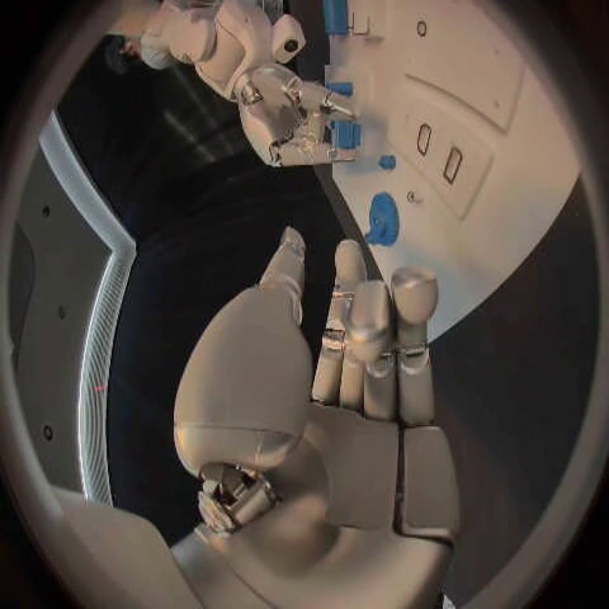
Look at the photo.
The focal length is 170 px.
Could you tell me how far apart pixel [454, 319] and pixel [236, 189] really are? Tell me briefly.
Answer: About 131.9 cm apart.
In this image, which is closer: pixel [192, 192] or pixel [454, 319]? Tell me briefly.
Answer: Pixel [454, 319] is nearer.
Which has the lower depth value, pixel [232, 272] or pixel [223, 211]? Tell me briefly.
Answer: Looks like pixel [232, 272].
